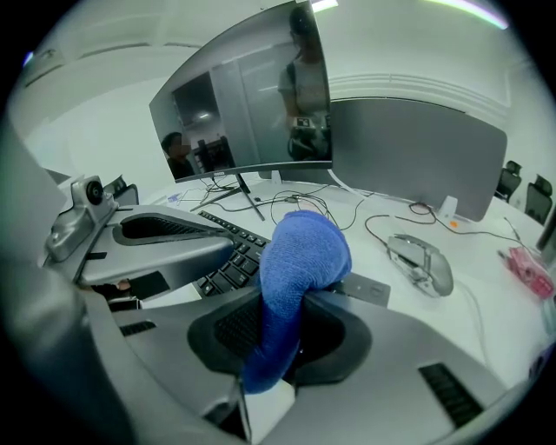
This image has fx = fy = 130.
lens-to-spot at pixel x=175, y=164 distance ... 41 centimeters
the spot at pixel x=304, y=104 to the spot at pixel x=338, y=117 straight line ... 14 centimeters
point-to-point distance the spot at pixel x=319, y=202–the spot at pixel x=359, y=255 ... 18 centimeters
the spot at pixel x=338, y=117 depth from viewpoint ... 26 centimeters
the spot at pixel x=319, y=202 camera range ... 33 centimeters
